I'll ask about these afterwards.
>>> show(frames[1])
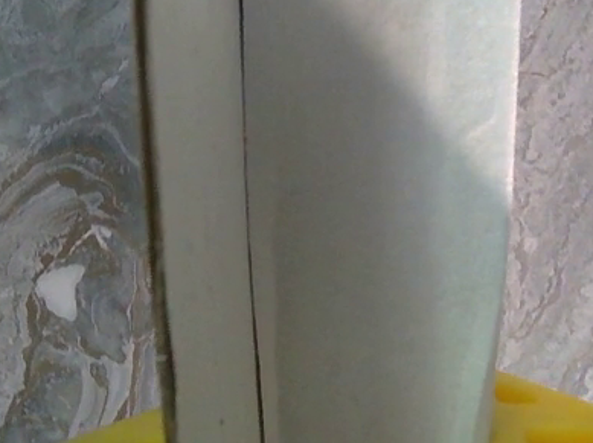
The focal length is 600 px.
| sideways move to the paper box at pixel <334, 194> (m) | left 0.003 |
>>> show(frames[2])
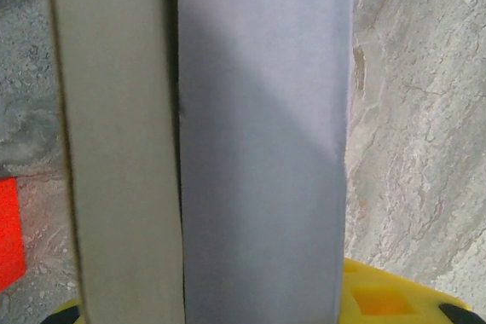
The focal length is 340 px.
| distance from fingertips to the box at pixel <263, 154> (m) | 0.050 |
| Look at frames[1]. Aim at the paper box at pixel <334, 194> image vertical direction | up |
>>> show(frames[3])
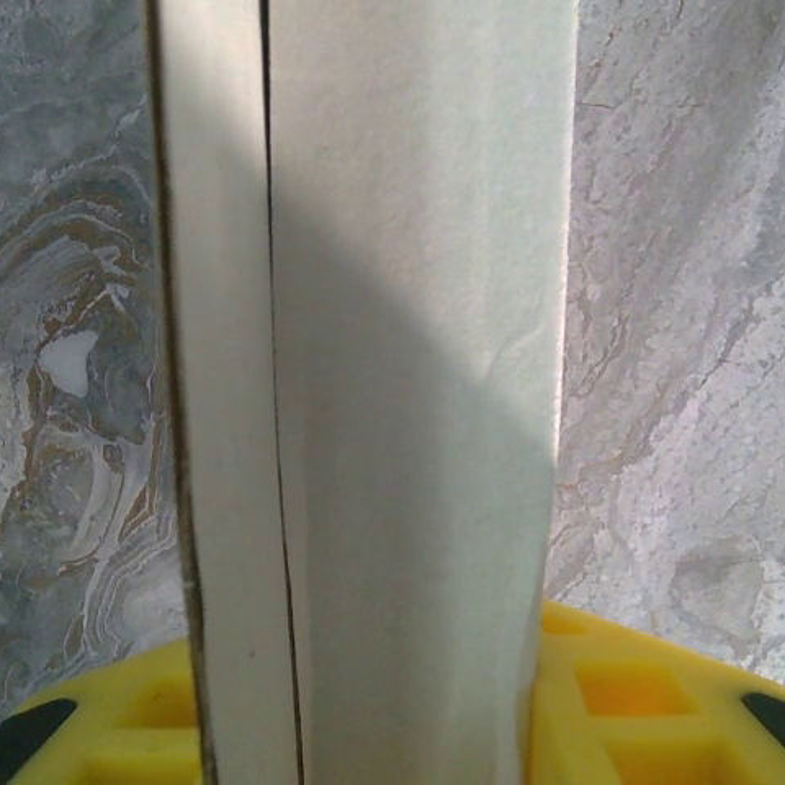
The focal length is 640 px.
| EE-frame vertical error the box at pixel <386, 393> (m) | up 0.046 |
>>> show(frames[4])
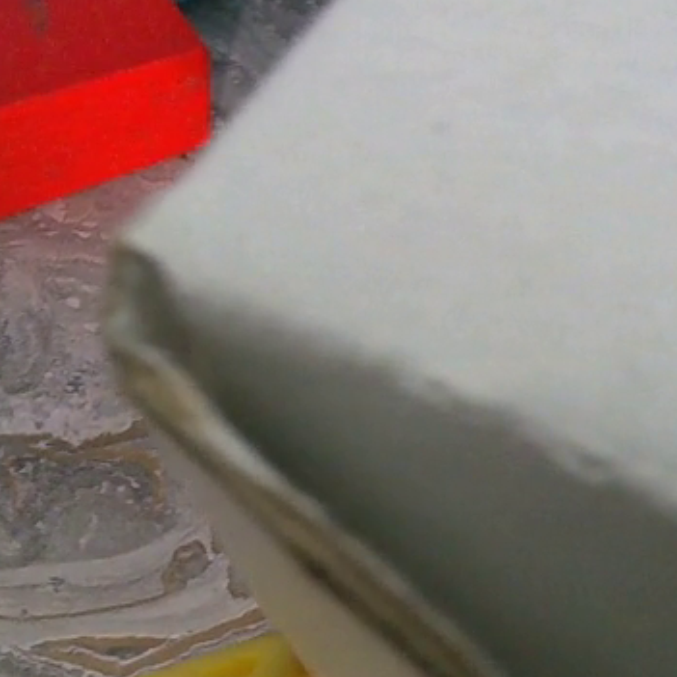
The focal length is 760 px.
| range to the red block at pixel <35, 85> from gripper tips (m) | 0.127 |
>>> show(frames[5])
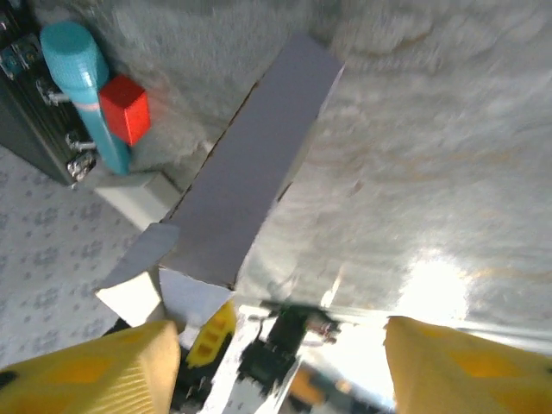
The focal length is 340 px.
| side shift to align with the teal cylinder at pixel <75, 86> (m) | left 0.170 |
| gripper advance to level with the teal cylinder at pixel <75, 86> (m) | 0.229 |
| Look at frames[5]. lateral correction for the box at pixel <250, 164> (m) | left 0.012 |
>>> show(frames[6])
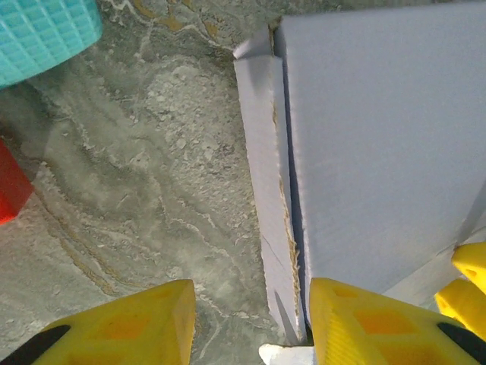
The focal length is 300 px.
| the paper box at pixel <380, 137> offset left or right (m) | right 0.054 |
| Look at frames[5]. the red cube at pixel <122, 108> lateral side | left |
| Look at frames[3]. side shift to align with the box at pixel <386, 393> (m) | left 0.002 |
